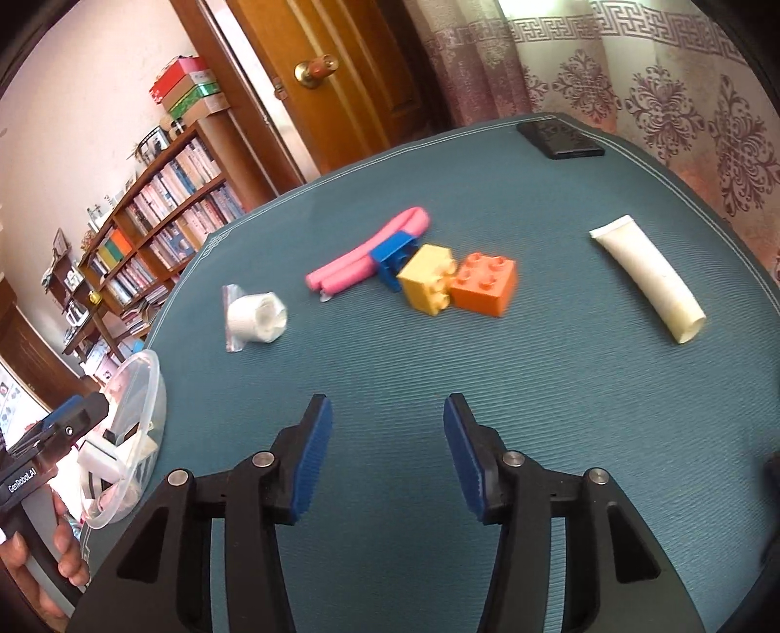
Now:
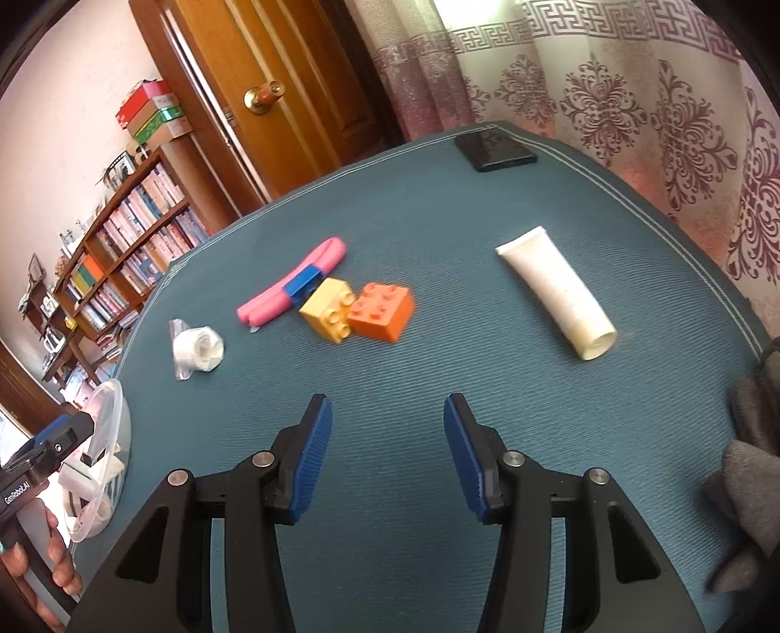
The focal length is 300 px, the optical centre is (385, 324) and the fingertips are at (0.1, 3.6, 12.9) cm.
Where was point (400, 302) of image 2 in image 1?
[509, 274]
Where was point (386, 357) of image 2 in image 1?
[490, 331]
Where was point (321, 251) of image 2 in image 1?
[404, 220]
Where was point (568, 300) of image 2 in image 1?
[666, 285]
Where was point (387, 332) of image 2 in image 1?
[496, 304]
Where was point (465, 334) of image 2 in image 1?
[568, 312]
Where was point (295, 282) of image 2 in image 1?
[383, 248]
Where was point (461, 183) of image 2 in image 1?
[534, 168]
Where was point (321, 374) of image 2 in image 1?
[412, 347]
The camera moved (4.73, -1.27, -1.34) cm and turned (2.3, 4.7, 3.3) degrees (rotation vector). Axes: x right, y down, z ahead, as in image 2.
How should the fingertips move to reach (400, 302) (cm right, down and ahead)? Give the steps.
Match in image 1: (509, 274)
Lens distortion: too large to triangulate
Depth ≈ 18.4 cm
Right of the camera = (x - centre x) * depth / focal length = (400 - 385) * 18.4 / 300 = 0.9 cm
Down from the camera = (y - centre y) * depth / focal length = (302 - 324) * 18.4 / 300 = -1.3 cm
From the fingertips = (right, down, depth) - fingertips = (0.9, -1.3, 18.4) - (0.1, 3.6, 12.9) = (0.8, -4.9, 5.5) cm
Between the fingers? no
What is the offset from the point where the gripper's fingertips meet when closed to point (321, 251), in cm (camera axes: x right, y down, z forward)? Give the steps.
Match in image 1: (404, 220)
Lens distortion: small
Corrected for the turn = (404, 220) rotated by (-2.3, -4.7, -3.3) degrees = (374, 233)
Shift in x = 374 - 321 = 53 px
Pixels from centre = 374 - 385 = -11 px
Depth = (focal length * move right - pixels from centre * move ahead) / shift = (300 * 4.73 - (-11) * (-1.34)) / 53 = (1419 - 14.74) / 53 = 1404.26 / 53 = 26.5 cm
Right of the camera ≈ -5.9 cm
Down from the camera ≈ -6.7 cm
From the fingertips = (right, down, depth) - fingertips = (-5.9, -6.7, 26.5) - (0.1, 3.6, 12.9) = (-6.0, -10.3, 13.6) cm
Between the fingers? no
